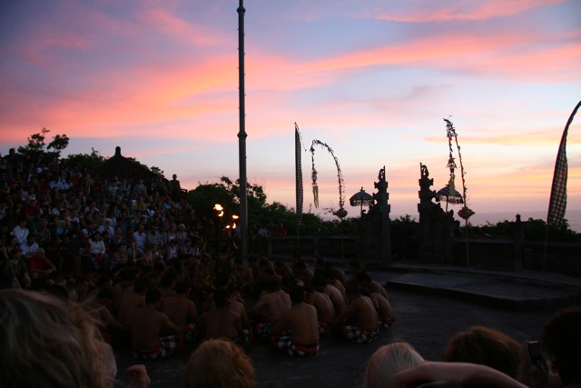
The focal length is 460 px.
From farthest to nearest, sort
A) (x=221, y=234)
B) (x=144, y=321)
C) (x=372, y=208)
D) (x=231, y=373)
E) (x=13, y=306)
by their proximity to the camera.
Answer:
1. (x=372, y=208)
2. (x=221, y=234)
3. (x=144, y=321)
4. (x=231, y=373)
5. (x=13, y=306)

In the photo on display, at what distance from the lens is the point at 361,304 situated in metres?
8.88

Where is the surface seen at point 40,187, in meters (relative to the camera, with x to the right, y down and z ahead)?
(-9.33, -0.24, 17.30)

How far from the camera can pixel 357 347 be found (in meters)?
8.78

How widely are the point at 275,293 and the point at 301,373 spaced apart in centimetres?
231

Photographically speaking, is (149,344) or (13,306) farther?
(149,344)

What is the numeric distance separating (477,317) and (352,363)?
4.79 metres

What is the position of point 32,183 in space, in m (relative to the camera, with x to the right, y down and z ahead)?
(-9.49, -0.40, 17.05)

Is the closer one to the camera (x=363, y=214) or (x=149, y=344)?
(x=149, y=344)

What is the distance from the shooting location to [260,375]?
24.0ft

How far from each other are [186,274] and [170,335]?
4.98 m

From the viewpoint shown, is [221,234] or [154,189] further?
[154,189]

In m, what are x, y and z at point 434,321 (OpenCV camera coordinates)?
(3.38, 2.98, 10.89)

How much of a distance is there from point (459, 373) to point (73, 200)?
17.9m

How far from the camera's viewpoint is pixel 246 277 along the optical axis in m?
14.4

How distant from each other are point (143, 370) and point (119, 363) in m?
5.86

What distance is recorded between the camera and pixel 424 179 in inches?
798

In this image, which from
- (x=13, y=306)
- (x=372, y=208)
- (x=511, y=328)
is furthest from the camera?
(x=372, y=208)

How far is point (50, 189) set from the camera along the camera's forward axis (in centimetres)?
1723

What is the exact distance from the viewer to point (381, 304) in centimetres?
1000

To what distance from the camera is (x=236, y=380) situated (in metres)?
2.89

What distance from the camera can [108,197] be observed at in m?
19.9

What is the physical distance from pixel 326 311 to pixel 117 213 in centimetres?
1176
